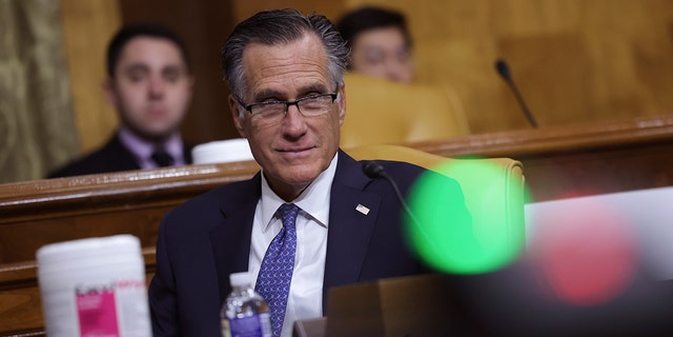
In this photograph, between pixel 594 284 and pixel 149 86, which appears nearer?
pixel 594 284

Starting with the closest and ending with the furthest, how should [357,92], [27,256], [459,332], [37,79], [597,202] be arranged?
[459,332] < [597,202] < [27,256] < [357,92] < [37,79]

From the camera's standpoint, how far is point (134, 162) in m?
8.31

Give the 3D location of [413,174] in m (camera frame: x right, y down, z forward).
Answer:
(0.15, 0.01, 4.20)

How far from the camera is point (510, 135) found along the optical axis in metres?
5.62

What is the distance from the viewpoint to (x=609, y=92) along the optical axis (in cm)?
1096

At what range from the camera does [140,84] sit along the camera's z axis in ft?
28.0

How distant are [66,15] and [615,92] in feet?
9.38

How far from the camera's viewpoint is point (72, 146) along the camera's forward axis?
384 inches

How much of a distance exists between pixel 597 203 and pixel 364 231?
0.49 m

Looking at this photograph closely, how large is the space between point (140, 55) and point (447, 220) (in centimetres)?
485

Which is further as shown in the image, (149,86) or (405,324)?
(149,86)

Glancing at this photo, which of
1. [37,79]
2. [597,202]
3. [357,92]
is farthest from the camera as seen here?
[37,79]

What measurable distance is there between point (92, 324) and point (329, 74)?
5.30 ft

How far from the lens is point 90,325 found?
107 inches

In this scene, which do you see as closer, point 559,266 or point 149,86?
point 559,266

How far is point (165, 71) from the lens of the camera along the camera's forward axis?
861cm

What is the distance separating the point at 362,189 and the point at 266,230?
210 millimetres

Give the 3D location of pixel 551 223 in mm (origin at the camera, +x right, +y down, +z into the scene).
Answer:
(397, 102, 3924)

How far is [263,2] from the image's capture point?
9812 millimetres

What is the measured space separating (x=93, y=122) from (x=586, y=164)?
16.3 ft

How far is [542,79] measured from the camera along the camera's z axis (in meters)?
11.0

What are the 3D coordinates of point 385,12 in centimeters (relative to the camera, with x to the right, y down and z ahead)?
(21, -66, 903)
